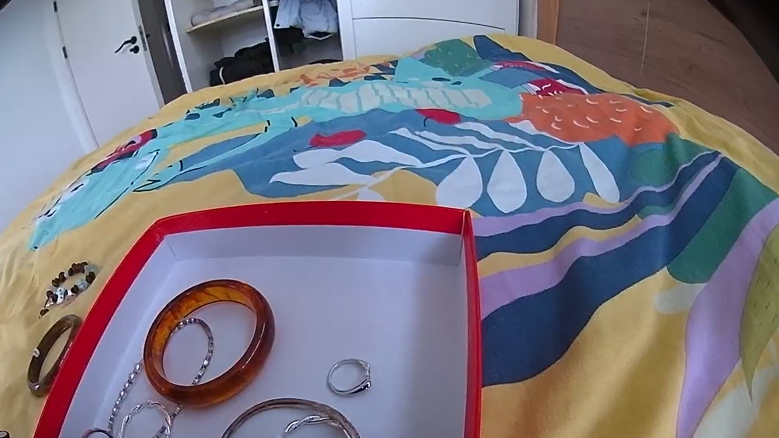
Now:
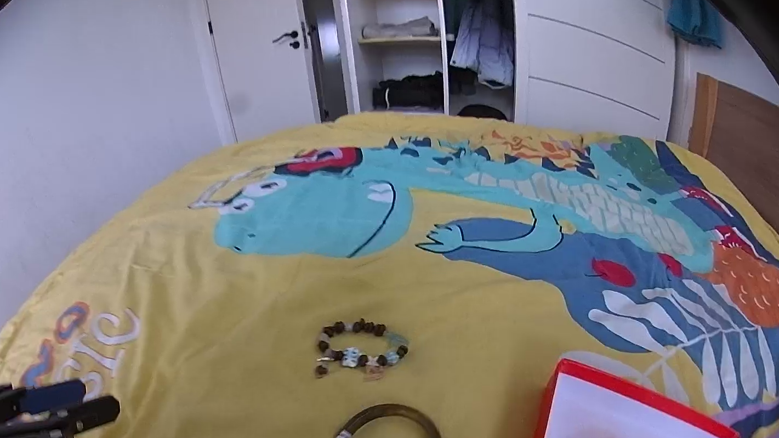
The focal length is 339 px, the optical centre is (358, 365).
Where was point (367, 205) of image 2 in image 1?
[129, 175]
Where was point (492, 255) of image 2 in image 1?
[197, 171]
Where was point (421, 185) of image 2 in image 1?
[181, 140]
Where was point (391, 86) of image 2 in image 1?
[224, 64]
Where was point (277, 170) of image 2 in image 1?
[90, 172]
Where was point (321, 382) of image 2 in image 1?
[40, 321]
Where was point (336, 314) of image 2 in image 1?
[62, 268]
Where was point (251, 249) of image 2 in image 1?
[42, 243]
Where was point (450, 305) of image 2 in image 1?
[135, 225]
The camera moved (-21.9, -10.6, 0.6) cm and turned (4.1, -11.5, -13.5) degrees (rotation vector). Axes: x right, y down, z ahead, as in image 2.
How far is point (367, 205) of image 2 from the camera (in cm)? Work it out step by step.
In image 1: (129, 175)
Lens distortion: too large to triangulate
Depth by eye ≈ 46.2 cm
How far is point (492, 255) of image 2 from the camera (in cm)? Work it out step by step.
In image 1: (197, 171)
Lens distortion: too large to triangulate
Depth by eye ≈ 35.1 cm
